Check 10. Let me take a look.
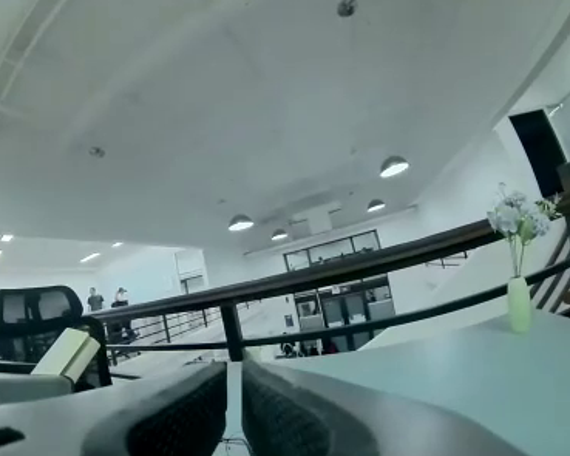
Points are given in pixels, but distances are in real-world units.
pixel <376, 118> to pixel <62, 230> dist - 540 cm
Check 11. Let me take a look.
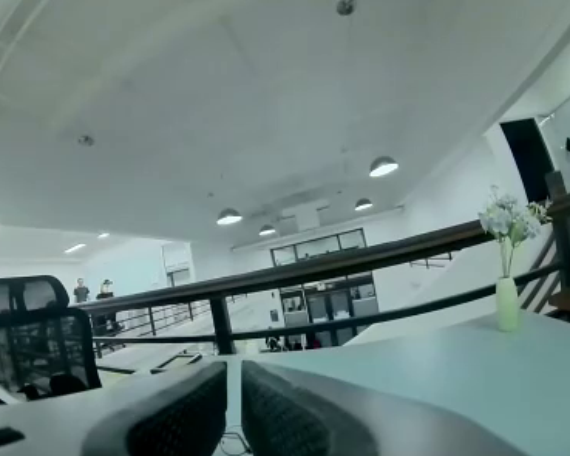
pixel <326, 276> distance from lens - 78 cm
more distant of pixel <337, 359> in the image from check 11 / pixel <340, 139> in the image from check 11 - pixel <340, 139> in the image from check 11
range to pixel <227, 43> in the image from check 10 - 217 cm
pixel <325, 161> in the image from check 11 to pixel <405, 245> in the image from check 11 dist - 453 cm
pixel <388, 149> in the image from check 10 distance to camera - 483 cm
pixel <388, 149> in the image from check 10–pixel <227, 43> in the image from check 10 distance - 384 cm
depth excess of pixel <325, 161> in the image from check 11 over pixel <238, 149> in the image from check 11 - 104 cm
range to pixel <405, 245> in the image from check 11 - 74 cm
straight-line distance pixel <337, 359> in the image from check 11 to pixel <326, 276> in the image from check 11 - 28 cm
